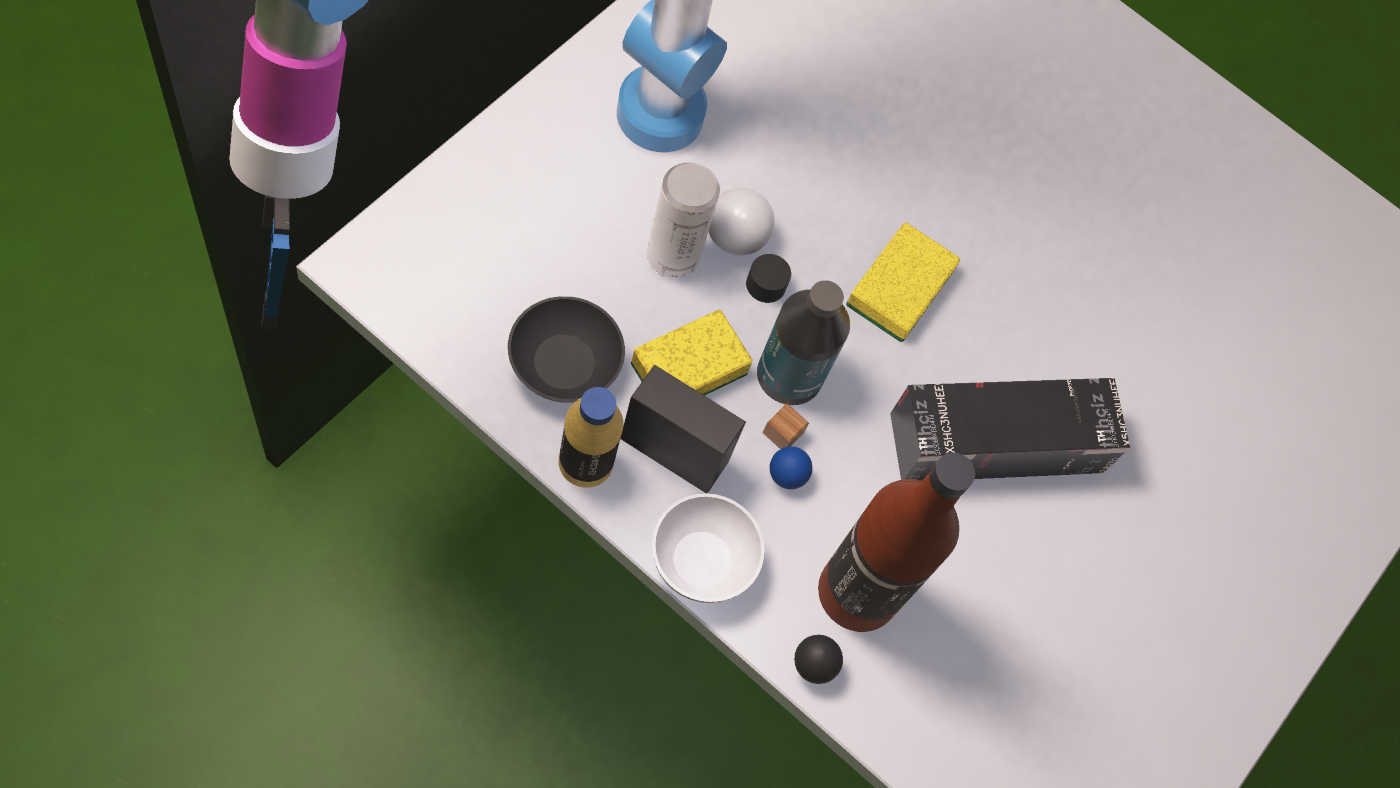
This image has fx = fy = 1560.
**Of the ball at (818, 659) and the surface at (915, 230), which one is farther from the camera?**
The surface at (915, 230)

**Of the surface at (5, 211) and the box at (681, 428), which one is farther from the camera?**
The surface at (5, 211)

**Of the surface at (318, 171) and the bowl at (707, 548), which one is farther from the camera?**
The bowl at (707, 548)

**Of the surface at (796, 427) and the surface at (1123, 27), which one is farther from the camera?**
The surface at (1123, 27)

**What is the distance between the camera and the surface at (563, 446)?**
4.5 feet

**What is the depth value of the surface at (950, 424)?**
4.7 feet

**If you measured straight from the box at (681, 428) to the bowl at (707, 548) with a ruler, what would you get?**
0.4 feet

